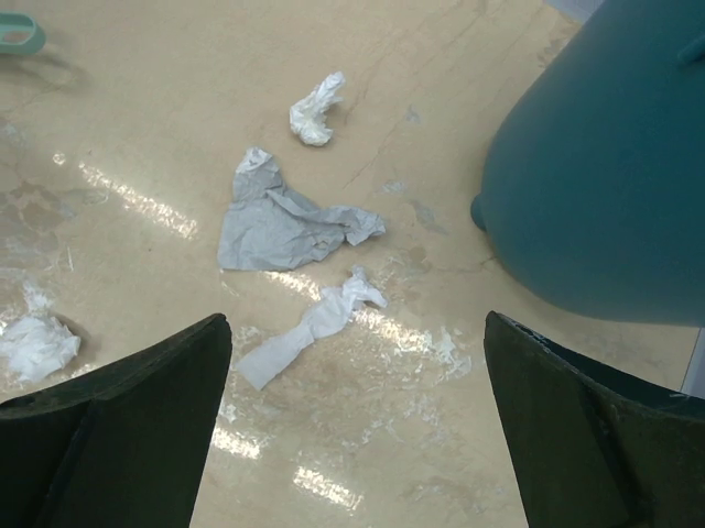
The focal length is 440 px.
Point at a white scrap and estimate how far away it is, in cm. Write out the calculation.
Location: (326, 318)
Opposite edges: (242, 373), (370, 286)
Apparent span = √((370 - 242)² + (373 - 286)²) = 155 px
True span ≈ 12.3 cm
Depth = focal length · true span / apparent span = 440 · 12.3 / 155 = 34.9 cm
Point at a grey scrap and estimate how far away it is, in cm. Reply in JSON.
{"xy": [275, 230], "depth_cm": 35.4}
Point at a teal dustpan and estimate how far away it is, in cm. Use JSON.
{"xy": [23, 37], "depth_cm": 31.3}
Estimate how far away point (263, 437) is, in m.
0.340
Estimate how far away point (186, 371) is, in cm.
11.0
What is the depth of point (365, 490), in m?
0.346
